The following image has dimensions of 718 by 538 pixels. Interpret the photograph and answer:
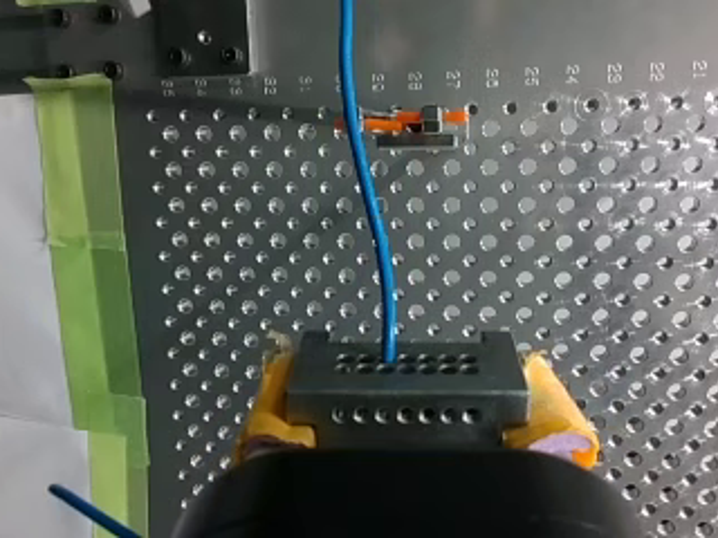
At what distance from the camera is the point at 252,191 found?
0.388 meters

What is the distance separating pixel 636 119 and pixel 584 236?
0.207 ft

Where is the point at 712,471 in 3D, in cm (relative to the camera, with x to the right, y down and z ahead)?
(19.3, 11.1, 35.8)

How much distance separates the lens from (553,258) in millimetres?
357

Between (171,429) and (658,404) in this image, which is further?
(171,429)

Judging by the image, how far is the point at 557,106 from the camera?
1.129 feet

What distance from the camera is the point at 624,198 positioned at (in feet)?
1.126

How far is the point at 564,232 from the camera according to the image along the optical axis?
13.90 inches

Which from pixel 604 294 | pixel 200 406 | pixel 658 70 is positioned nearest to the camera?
pixel 658 70

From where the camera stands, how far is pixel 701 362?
34.9 cm

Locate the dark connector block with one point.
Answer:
(407,370)

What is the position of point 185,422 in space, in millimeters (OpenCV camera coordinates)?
(-108, 96, 426)

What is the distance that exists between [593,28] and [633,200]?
88 millimetres

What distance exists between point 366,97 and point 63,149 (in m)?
0.184

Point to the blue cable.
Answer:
(371, 211)

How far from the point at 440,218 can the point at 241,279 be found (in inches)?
4.84

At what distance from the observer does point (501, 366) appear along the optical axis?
0.117 meters

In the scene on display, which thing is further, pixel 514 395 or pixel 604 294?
pixel 604 294

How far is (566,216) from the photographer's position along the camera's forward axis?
0.351 meters
